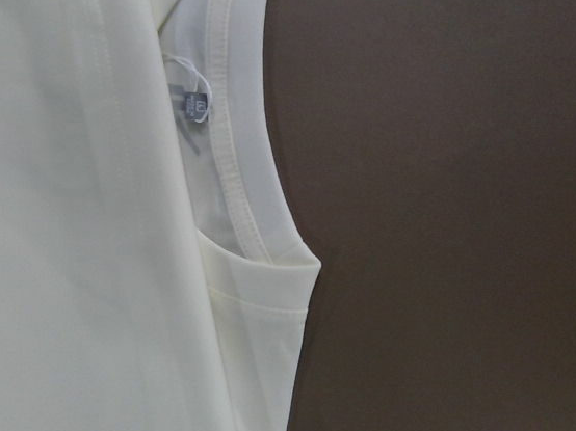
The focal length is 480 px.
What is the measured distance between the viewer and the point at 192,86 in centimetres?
23.8

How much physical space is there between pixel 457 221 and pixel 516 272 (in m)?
0.034

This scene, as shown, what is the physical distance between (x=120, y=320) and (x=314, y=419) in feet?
0.350

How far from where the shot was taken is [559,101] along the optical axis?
0.212 m

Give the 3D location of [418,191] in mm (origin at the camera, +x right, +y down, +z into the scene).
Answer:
(61, -11, 222)

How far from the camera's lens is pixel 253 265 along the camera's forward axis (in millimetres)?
231

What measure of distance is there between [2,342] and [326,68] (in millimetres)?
218

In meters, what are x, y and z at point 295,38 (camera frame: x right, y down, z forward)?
(0.004, -0.086, 0.233)

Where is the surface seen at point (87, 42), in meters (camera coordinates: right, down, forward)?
(-0.104, -0.090, 0.249)

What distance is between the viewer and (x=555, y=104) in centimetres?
21.3

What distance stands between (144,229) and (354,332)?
11.4cm

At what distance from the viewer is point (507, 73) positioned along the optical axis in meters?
0.216

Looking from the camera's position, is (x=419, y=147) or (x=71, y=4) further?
(x=71, y=4)

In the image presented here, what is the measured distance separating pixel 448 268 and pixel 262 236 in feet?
0.288

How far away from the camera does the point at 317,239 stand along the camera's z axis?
229mm

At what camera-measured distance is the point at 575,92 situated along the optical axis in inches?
8.32

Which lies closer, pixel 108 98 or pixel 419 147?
pixel 419 147

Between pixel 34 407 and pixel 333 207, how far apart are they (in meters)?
0.184

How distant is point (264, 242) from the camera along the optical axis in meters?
0.231

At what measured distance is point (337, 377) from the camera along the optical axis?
0.226 m
